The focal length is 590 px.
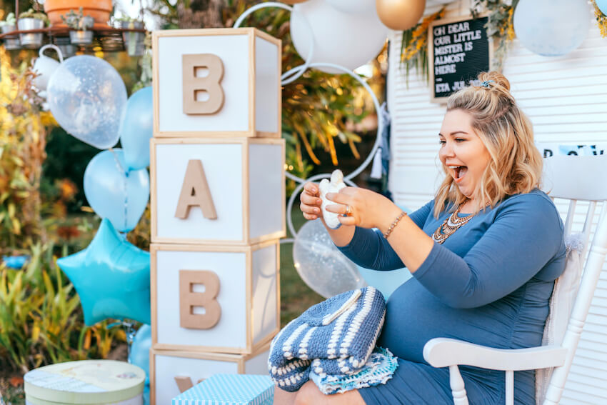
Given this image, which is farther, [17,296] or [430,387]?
[17,296]

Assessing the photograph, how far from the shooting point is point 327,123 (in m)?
5.05

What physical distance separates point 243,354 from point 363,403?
1.19 meters

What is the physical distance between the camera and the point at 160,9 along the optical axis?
4.84 metres

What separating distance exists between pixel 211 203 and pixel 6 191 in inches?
171

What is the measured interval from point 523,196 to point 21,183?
526 cm

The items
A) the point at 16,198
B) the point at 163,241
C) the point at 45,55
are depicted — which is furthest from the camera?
the point at 16,198

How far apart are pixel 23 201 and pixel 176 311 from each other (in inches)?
159

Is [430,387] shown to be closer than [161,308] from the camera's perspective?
Yes

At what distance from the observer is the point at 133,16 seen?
3209mm

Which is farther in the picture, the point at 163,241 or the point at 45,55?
the point at 45,55

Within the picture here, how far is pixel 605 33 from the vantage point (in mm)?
2336

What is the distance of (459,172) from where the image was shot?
1.65 metres

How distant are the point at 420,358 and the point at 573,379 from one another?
1344mm

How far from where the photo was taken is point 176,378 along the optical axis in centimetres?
259

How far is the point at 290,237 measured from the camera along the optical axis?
8266 millimetres

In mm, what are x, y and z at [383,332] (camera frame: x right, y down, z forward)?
(224, 362, 1646)

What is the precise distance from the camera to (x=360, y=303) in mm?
1615

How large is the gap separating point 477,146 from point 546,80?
1332 mm

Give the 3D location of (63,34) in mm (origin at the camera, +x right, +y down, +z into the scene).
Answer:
(-1297, -906, 3191)

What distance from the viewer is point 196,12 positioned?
385cm

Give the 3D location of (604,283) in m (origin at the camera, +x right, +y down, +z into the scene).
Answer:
(1.24, 0.33, 2.43)

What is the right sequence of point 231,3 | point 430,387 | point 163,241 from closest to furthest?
point 430,387, point 163,241, point 231,3
